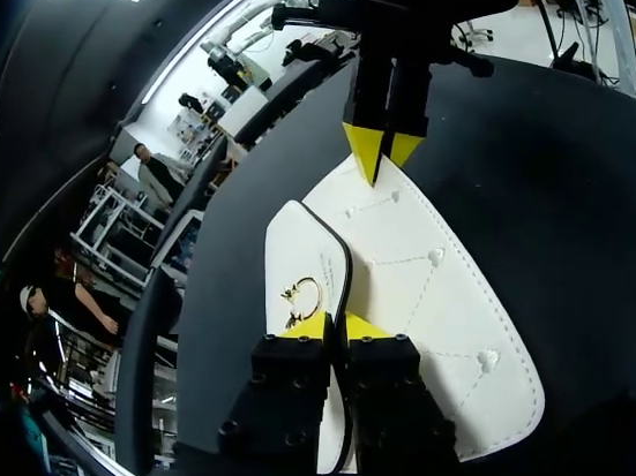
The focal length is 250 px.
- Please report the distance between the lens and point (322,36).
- 3.62 m
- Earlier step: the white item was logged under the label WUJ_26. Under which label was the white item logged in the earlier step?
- The white item was logged under the label WUJ_26.
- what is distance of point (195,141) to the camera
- 4.78 m
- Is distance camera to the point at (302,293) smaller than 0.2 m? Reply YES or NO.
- YES
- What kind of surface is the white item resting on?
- It is resting on a dark, black-looking tabletop.
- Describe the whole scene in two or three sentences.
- Black grippers with yellow tips are working on a flat white item with stitched edges, part of which is folded over or covered by a flap bearing a gold ring-shaped ornament. It lies on a dark surface in a bright room. People and lab-like equipment can be seen in the background.
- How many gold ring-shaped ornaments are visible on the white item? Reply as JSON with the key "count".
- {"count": 1}
